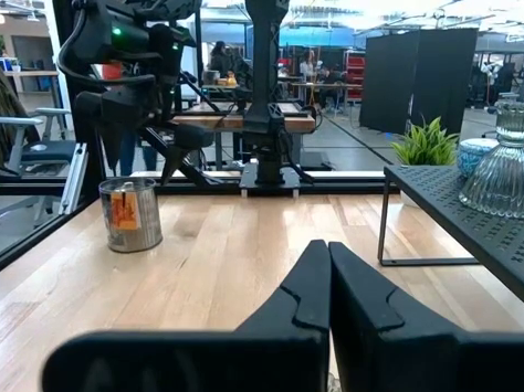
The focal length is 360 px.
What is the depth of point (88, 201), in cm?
69.8
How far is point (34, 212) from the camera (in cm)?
64.8
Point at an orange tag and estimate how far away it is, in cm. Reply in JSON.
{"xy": [124, 200], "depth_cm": 49.6}
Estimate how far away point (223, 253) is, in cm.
51.7
